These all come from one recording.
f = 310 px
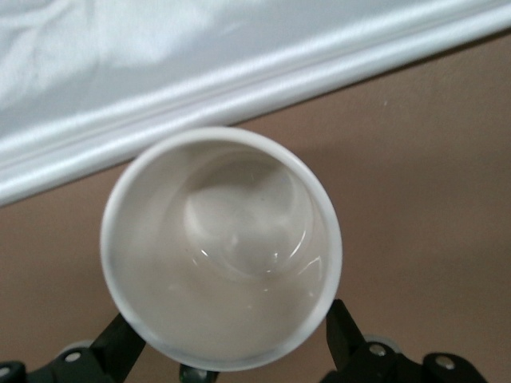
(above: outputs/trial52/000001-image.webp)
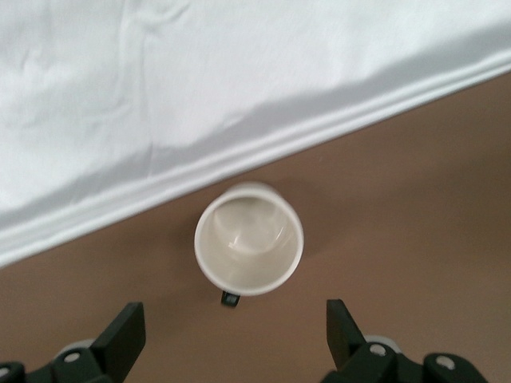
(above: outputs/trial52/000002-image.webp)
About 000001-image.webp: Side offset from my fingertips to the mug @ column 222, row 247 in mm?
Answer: 10 millimeters left
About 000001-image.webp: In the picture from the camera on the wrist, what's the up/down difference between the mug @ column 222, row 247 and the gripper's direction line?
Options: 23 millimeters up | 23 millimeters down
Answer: 23 millimeters up
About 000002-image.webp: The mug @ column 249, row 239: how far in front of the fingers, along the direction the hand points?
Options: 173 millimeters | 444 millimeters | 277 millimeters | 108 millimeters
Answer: 173 millimeters
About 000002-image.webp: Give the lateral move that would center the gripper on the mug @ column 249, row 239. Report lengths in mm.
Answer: 4 millimeters right
